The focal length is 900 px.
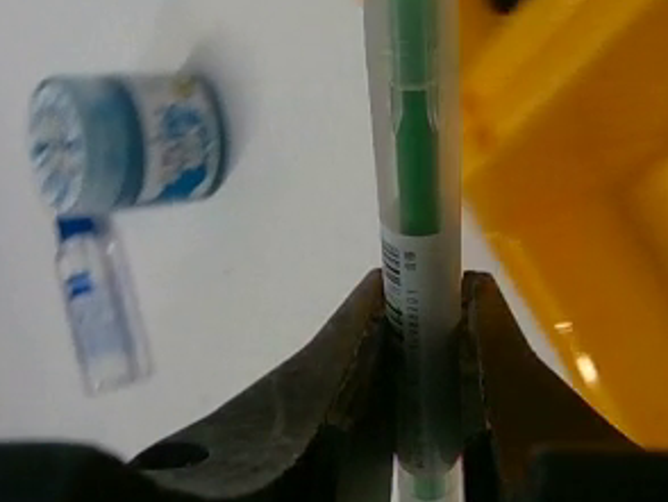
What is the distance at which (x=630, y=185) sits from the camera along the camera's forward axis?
0.806ft

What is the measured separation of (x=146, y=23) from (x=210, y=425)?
41.1cm

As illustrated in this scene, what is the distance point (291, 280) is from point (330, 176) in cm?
5.7

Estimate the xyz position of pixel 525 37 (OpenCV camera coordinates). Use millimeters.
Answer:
(39, -44, 177)

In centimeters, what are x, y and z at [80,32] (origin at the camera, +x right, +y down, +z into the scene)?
(-14.5, -12.7, 53.3)

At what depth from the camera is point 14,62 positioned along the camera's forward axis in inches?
24.34

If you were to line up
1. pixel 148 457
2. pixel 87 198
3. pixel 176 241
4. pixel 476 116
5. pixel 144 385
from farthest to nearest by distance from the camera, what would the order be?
pixel 144 385, pixel 176 241, pixel 87 198, pixel 476 116, pixel 148 457

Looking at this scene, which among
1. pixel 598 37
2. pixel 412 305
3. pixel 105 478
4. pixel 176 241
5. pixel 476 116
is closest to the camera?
pixel 105 478

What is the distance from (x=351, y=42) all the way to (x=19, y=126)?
0.363 meters

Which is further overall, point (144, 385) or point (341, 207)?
point (144, 385)

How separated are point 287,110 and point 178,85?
0.061 m

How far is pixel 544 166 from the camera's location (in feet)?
0.707

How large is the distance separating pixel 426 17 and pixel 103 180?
1.067 ft

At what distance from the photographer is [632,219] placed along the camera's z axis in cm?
24.7

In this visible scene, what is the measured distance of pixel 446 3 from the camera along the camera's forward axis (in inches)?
3.50

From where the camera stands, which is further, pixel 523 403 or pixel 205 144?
pixel 205 144

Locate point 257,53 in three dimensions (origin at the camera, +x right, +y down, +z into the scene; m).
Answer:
(-0.032, -0.087, 0.393)

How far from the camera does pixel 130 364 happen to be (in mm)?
535

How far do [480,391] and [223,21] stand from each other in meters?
0.344

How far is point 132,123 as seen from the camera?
394 mm

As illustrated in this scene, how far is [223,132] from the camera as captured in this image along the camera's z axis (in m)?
0.424

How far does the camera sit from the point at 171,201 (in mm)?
434
